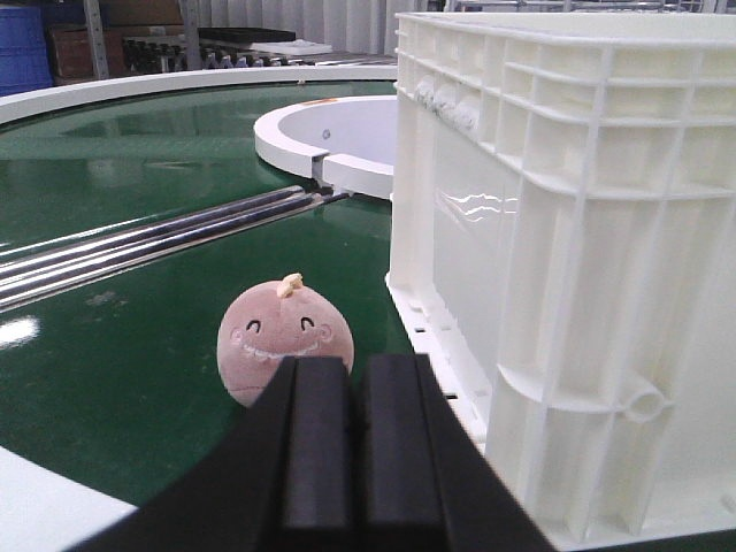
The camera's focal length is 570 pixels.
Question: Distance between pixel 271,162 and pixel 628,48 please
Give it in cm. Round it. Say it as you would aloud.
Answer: Seventy-one centimetres.

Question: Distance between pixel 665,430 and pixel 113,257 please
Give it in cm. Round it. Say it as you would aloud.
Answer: Forty-nine centimetres.

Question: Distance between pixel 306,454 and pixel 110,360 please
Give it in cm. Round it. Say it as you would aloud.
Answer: Thirty-six centimetres.

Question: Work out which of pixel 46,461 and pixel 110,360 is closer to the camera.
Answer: Pixel 46,461.

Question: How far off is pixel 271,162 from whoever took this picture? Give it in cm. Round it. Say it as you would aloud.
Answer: Eighty-five centimetres.

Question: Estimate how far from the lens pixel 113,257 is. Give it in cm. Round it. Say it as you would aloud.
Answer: Fifty-six centimetres.

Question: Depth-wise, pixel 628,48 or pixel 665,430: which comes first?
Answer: Pixel 628,48.

